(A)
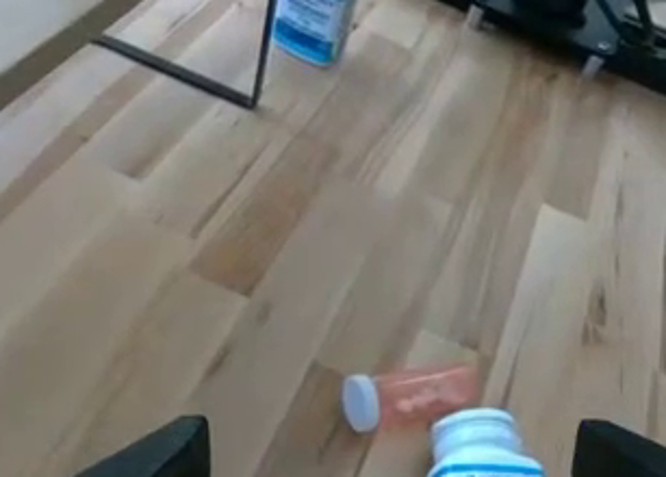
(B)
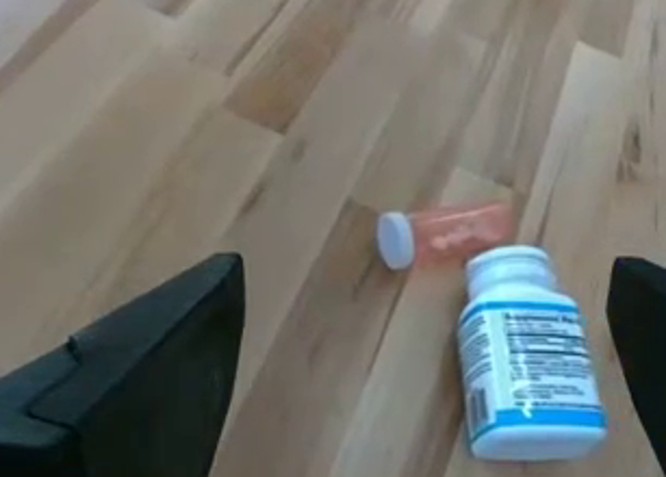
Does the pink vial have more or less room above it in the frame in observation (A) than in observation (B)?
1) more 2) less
1

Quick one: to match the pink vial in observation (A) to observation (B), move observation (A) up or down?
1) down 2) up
2

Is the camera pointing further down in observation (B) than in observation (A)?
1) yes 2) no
1

